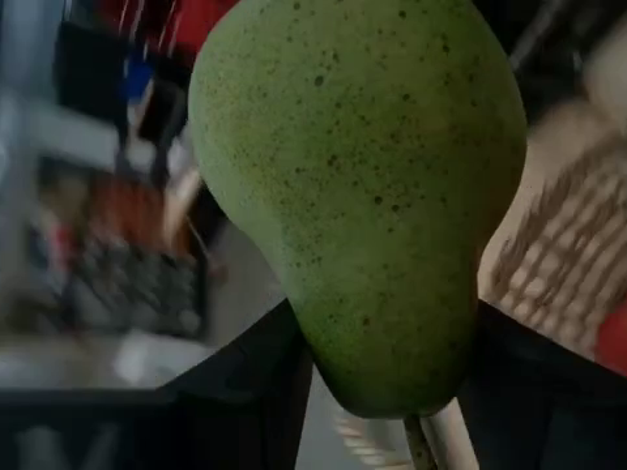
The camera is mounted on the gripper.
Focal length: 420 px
Question: If I'm looking through this camera, how far away is the spot at pixel (277, 46)? No need to be exact.
Answer: 71 millimeters

Question: Range to the spot at pixel (169, 210)? No need to be exact.
Answer: 4365 millimeters

Question: Estimate the camera's range to the spot at pixel (419, 231). No need to be exact.
Answer: 74 millimeters

Question: Guess how far the spot at pixel (310, 340) is from the lens. No need to be exact.
Answer: 84 millimeters

Question: How far would I have to move to get from the spot at pixel (152, 418) to the spot at pixel (500, 445) in a straight line? No need to be exact.
Answer: 64 millimeters

